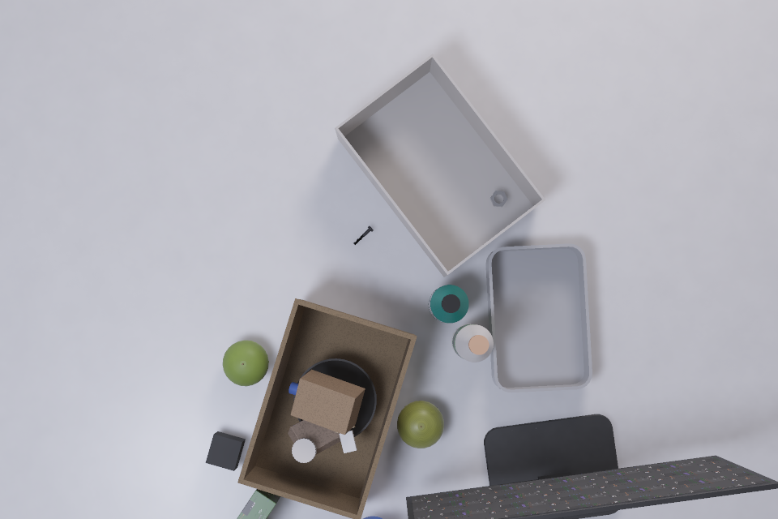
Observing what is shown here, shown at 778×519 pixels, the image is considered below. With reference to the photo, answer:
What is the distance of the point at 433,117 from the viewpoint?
2.043 meters

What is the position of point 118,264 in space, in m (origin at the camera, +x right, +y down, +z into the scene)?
(-0.463, 0.009, 2.033)

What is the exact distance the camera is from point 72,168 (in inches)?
80.35

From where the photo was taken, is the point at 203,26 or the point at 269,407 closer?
the point at 269,407

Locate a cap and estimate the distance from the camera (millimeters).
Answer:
(304, 450), 1899 millimeters

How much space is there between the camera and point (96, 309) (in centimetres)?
203.0

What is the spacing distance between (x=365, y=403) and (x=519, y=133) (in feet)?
1.744

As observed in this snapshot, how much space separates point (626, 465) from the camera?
2.019m

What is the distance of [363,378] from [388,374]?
52 millimetres

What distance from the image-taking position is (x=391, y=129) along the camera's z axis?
6.700ft

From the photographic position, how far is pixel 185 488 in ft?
6.613

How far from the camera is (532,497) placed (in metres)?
1.747

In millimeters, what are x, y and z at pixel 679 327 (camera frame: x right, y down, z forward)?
(496, 116, 2030)

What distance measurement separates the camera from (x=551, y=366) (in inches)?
79.66

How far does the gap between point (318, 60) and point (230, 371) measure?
0.553m

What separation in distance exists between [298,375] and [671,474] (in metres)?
0.637

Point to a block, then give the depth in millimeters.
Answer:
(348, 442), 1921 millimeters
